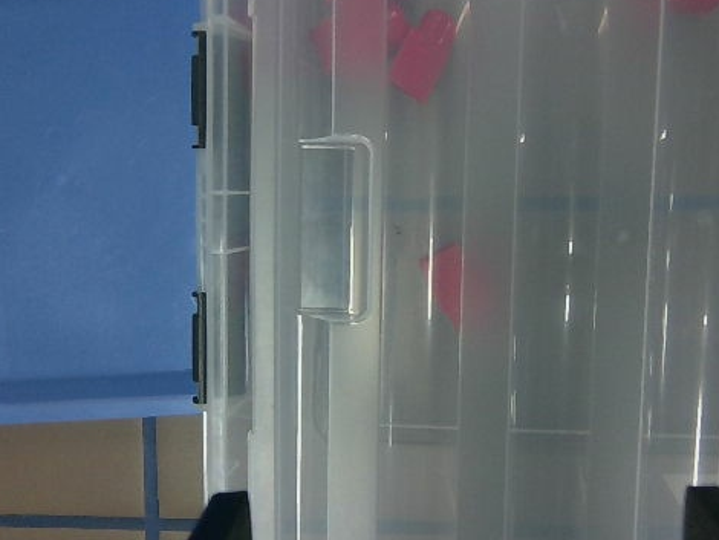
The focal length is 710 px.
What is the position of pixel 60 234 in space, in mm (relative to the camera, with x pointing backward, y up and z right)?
(-516, 25, -210)

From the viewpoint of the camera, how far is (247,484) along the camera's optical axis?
329 millimetres

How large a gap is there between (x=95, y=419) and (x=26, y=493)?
9.6 centimetres

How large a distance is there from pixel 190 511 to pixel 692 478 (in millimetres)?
362

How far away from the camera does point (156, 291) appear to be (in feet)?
1.685

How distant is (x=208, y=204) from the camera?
0.312 metres

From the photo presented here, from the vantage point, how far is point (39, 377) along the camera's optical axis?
0.531 metres

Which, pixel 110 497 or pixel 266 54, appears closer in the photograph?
pixel 266 54

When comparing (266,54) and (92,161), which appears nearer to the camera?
(266,54)

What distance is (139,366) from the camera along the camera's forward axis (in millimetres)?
522

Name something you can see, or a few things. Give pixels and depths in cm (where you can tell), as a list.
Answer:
- blue tray (52,172): 51.1 cm
- lid (442,286)

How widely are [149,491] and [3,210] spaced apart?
0.227m

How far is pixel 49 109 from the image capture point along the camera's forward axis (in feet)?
1.657

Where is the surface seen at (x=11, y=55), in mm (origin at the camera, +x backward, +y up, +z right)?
(-503, 148, -240)

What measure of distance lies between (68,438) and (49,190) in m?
0.180

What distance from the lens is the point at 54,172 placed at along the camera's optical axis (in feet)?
1.674

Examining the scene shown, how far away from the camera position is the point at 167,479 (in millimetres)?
531
